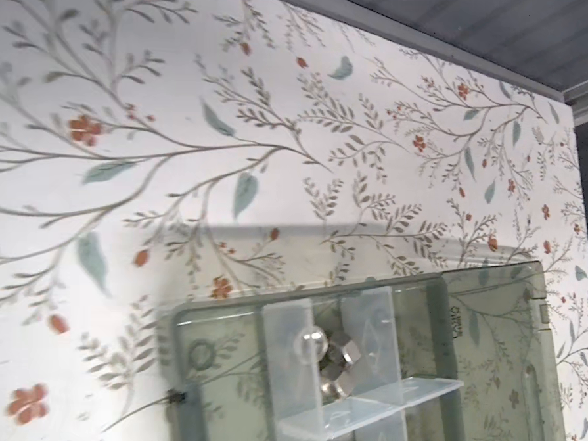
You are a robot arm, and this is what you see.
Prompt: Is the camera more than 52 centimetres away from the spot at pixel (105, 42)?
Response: no

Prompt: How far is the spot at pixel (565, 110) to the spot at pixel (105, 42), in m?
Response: approximately 0.538 metres

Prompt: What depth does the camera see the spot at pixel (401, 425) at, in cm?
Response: approximately 26.0 centimetres

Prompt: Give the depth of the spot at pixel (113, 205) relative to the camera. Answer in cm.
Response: approximately 26.3 centimetres

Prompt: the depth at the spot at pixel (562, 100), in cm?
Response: approximately 55.4 centimetres

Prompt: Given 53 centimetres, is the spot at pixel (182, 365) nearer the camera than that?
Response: yes

